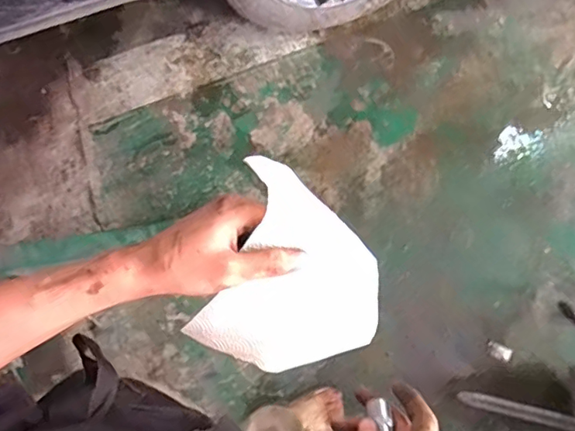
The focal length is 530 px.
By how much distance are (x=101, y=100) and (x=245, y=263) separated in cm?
135.9

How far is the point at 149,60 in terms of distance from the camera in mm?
1587

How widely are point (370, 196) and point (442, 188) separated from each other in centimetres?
20.3

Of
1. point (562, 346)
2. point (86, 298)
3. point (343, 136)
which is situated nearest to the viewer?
point (86, 298)

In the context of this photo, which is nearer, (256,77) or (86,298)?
(86,298)

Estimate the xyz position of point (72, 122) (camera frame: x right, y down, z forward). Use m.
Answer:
(-0.626, -0.270, 1.529)

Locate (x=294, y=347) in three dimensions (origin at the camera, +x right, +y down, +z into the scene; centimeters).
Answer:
(0.6, 11.1, 44.1)

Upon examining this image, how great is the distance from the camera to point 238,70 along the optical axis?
1586mm

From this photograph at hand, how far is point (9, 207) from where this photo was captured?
1461 mm

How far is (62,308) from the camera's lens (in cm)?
35.4

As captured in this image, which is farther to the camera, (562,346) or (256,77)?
(256,77)

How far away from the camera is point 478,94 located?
5.116 ft

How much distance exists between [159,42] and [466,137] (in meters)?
0.965

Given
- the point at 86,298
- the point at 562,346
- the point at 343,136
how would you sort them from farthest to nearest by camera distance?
the point at 343,136, the point at 562,346, the point at 86,298

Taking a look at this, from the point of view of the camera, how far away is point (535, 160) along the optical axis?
1483 millimetres

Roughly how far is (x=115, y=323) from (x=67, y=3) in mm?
792

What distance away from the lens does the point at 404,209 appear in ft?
4.773

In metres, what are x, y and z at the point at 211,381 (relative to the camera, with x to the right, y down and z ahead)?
(-0.196, 0.427, 1.349)

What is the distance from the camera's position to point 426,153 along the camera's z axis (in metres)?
1.512

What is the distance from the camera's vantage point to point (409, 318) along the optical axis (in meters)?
1.361

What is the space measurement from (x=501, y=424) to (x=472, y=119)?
83.1 centimetres

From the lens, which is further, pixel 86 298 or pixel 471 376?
pixel 471 376

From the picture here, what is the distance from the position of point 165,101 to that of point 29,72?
1.412 ft
